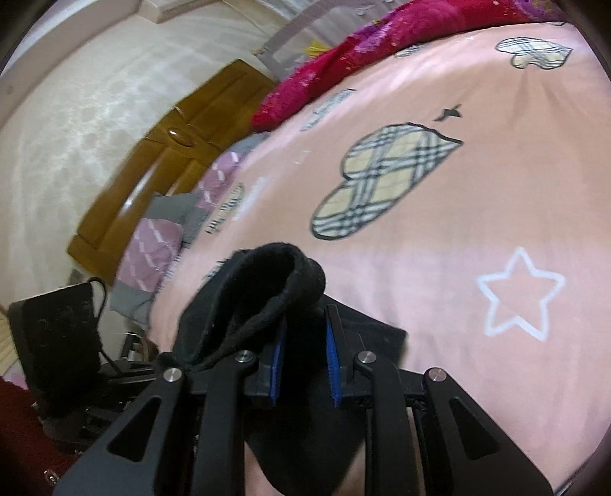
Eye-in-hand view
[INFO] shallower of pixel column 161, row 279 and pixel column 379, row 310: pixel column 379, row 310
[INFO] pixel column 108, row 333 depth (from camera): 843 mm
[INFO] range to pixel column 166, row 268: 840 mm
